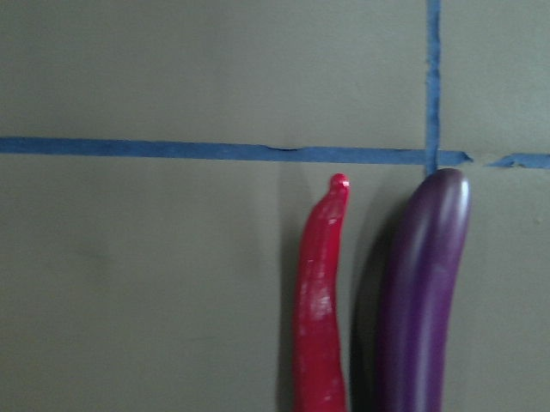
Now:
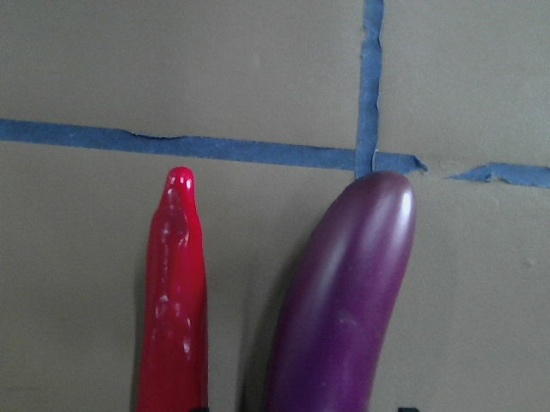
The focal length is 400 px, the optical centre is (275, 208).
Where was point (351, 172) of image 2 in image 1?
[422, 166]
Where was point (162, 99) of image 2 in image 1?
[289, 121]
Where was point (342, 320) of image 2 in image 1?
[436, 270]
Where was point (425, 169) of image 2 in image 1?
[471, 161]
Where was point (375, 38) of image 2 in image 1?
[435, 68]
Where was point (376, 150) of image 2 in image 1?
[438, 149]
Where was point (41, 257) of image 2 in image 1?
[212, 240]
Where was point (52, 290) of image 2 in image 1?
[222, 263]
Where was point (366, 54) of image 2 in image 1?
[429, 80]
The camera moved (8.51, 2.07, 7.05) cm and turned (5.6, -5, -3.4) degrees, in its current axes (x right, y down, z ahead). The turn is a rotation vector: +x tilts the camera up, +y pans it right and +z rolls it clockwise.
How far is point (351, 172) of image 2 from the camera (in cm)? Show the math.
In image 1: (422, 166)
Lens distortion: small
Without the rotation = (422, 166) rotated by (-5.6, 5, 3.4) degrees = (463, 215)
Disparity in x = 463 - 351 = 112 px
Pixels from centre = 463 - 275 = 188 px
Depth = (focal length × move right - pixels from centre × move ahead) / disparity = (400 × 8.51 - 188 × 7.05) / 112 = (3404 - 1325.4) / 112 = 2078.6 / 112 = 18.6 cm
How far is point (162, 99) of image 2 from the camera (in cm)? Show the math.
In image 1: (289, 121)
Lens distortion: small
Without the rotation = (289, 121) rotated by (-5.6, 5, 3.4) degrees = (328, 163)
Disparity in x = 328 - 162 = 166 px
Pixels from centre = 328 - 275 = 53 px
Depth = (focal length × move right - pixels from centre × move ahead) / disparity = (400 × 8.51 - 53 × 7.05) / 166 = (3404 - 373.65) / 166 = 3030.35 / 166 = 18.3 cm
